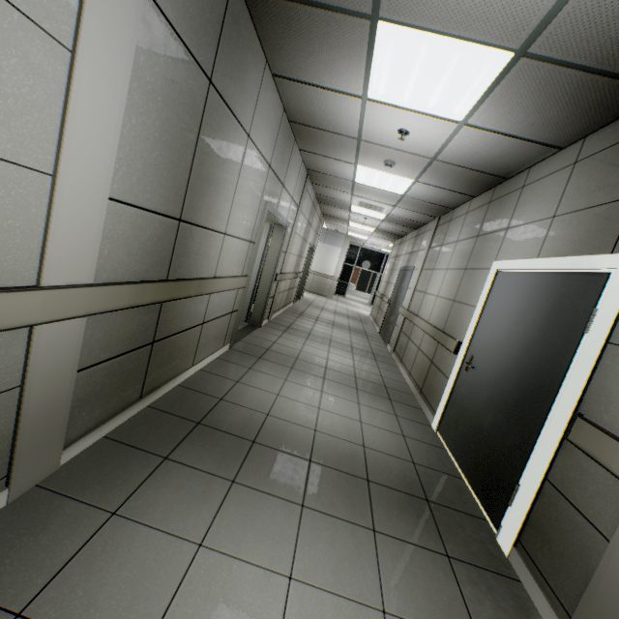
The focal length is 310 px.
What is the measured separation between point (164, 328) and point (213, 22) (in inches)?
87.4

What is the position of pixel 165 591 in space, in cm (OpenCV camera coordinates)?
(-64, 127, 139)

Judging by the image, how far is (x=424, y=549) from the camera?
2.03 meters

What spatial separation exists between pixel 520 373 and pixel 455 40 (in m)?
2.57

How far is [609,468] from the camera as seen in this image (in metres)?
1.64

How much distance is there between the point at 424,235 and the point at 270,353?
5210 mm

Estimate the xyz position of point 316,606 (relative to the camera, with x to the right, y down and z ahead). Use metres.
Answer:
(0.04, 1.45, 1.51)

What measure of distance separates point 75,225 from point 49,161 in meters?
0.29

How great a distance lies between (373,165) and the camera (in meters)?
4.89

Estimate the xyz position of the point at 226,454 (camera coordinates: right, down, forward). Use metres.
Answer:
(-0.64, 1.11, 2.38)

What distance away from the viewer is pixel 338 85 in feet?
9.93

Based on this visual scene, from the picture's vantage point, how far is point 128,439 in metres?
2.23

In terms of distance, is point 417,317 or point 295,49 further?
point 417,317

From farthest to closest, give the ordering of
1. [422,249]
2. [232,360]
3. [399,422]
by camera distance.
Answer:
[422,249], [232,360], [399,422]

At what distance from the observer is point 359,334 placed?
8.77 m

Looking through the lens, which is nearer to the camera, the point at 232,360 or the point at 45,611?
the point at 45,611

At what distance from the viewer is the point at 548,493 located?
2.02 metres

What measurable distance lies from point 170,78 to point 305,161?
13.6 ft

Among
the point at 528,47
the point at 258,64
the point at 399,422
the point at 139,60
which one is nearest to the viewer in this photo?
the point at 139,60

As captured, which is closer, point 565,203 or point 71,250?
point 71,250

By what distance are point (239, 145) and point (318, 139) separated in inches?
76.7

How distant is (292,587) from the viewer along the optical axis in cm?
156

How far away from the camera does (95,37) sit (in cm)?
129
